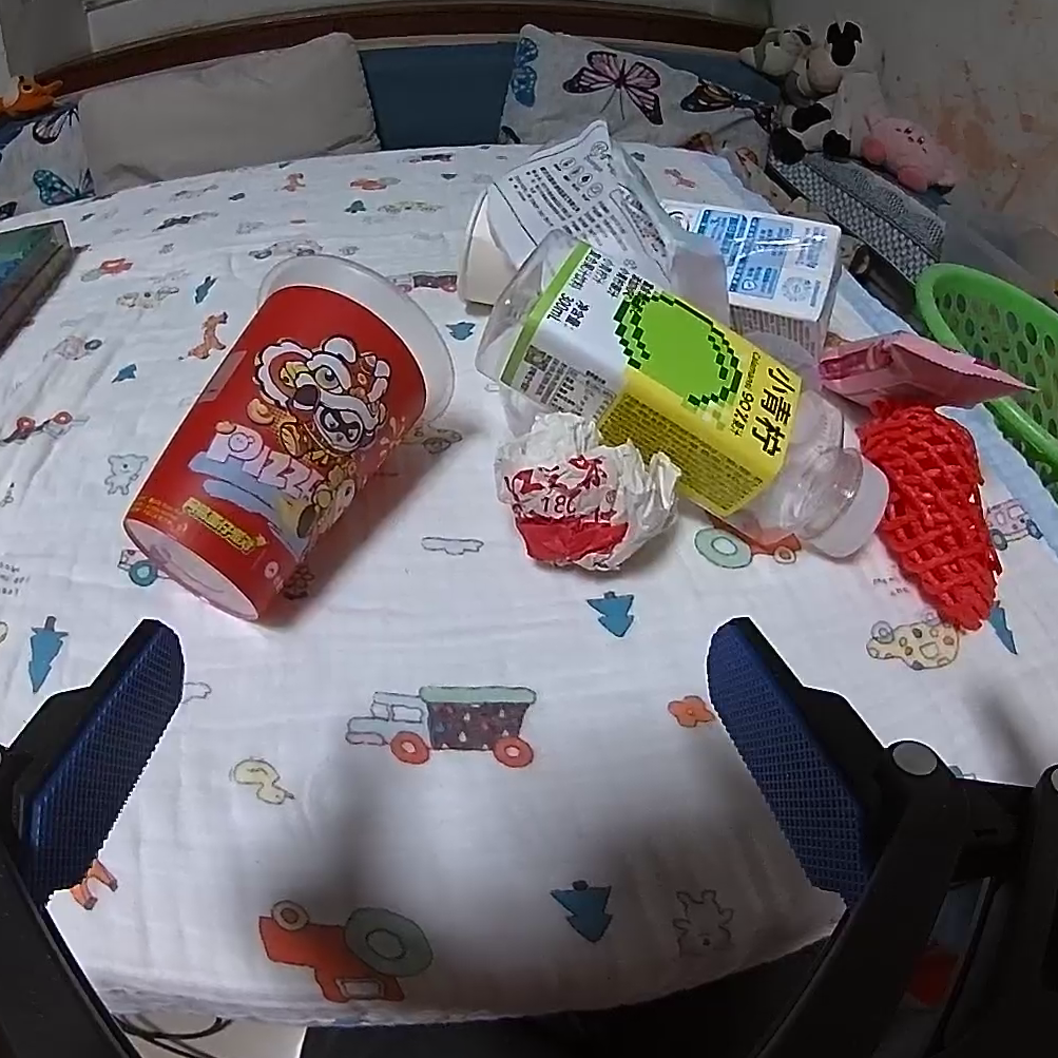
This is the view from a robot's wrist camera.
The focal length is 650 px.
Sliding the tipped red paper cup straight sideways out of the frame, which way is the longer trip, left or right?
right

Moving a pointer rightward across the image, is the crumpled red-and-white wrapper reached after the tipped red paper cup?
yes

